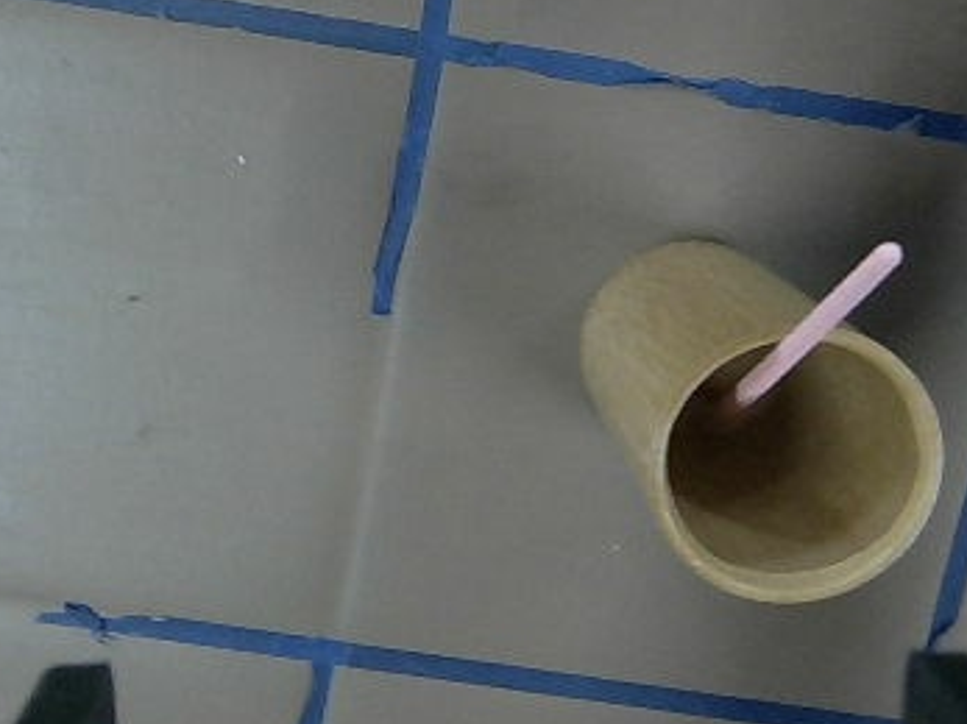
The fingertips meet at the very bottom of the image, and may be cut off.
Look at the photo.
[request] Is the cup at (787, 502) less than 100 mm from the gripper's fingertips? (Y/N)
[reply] N
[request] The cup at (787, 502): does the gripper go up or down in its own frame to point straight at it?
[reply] down
